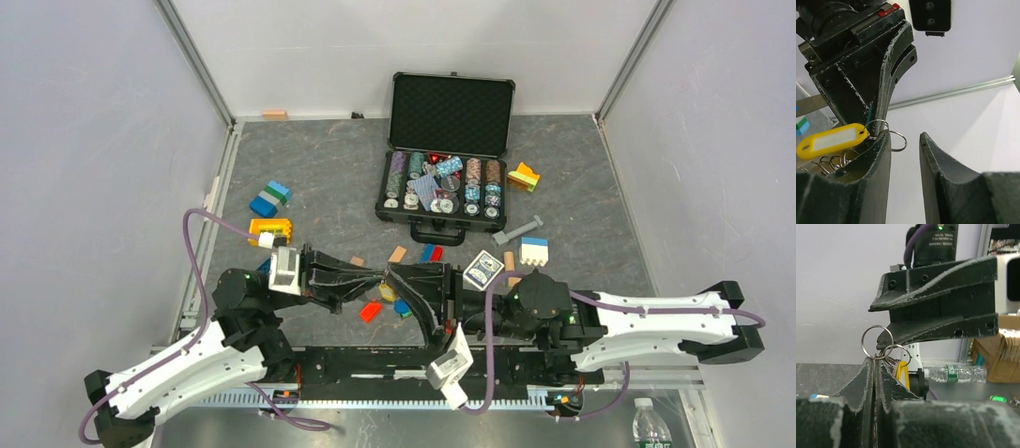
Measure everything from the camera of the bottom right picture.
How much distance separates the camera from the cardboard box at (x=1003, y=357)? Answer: 0.716 meters
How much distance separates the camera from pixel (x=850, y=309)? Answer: 0.782 meters
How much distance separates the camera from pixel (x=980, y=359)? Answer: 0.828 meters
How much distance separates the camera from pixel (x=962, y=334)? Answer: 0.188 meters
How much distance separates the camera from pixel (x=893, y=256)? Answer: 0.723 meters
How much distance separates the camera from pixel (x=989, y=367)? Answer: 0.761 meters
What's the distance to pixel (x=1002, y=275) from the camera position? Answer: 0.204 meters
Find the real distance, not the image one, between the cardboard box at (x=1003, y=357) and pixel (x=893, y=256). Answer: 0.509 meters
